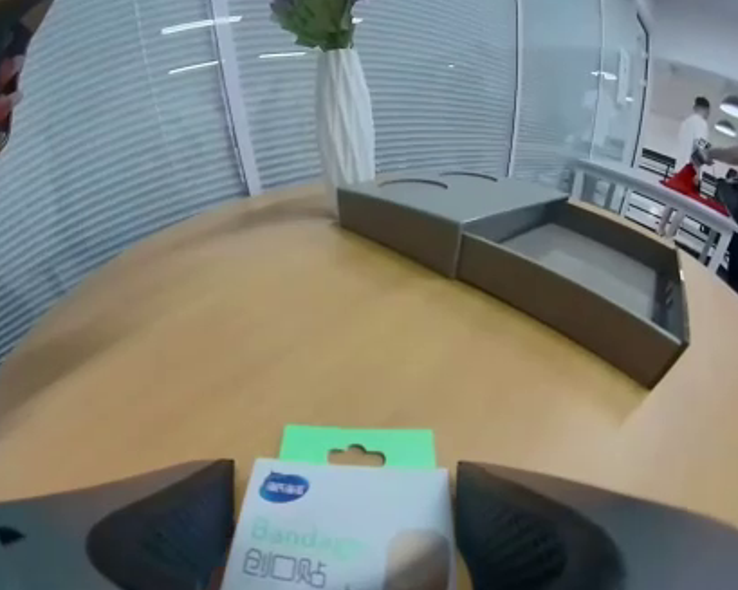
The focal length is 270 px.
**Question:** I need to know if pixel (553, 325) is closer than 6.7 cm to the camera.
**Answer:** no

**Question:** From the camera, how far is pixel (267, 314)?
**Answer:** 18.5 cm

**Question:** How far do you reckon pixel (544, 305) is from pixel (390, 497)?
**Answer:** 15.6 cm

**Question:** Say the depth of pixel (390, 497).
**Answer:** 7.2 cm

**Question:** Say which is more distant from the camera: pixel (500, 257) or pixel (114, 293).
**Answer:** pixel (114, 293)

